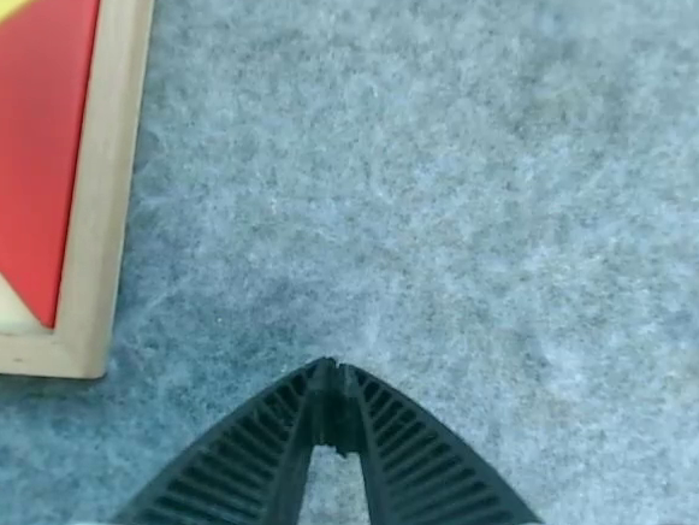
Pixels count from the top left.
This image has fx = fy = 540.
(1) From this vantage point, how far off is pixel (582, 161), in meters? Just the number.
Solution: 0.144
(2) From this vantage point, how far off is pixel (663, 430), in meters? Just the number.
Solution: 0.134
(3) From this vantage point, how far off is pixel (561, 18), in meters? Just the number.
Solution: 0.150
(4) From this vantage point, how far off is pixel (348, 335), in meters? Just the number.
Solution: 0.139
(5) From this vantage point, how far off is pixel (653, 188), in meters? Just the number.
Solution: 0.143
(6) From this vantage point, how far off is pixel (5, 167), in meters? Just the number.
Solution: 0.136
